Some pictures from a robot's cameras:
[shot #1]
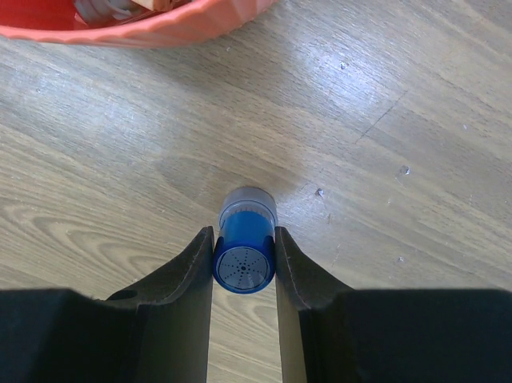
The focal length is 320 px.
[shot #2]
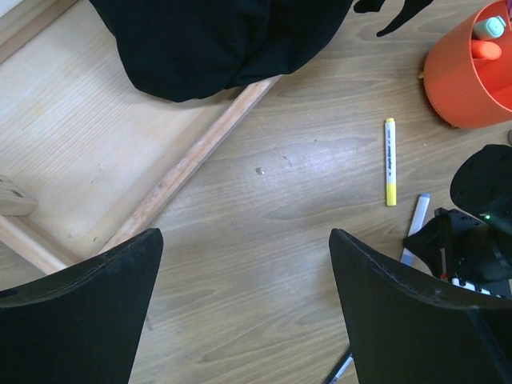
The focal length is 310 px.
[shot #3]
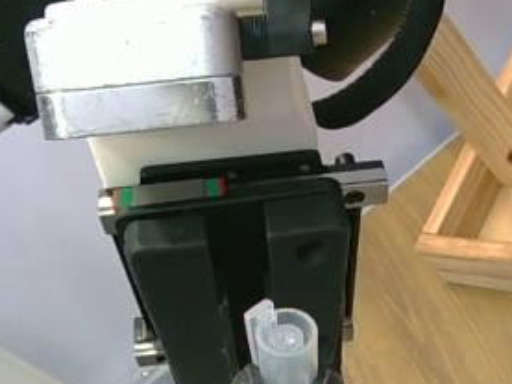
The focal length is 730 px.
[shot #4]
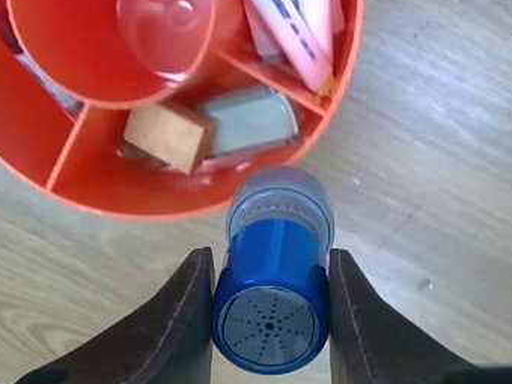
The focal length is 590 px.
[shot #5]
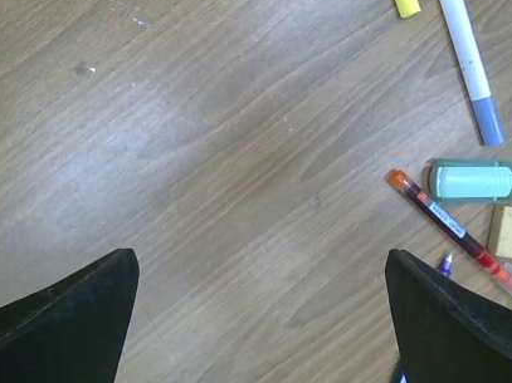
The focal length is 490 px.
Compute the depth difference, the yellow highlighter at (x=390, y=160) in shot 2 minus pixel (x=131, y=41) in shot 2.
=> About 143 millimeters further away.
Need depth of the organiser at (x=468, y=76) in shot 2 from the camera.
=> Looks like 378 millimeters.
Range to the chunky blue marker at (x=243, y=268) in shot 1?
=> About 125 millimeters from the camera.
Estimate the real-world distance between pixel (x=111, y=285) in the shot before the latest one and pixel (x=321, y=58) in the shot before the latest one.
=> They're about 180 millimeters apart.
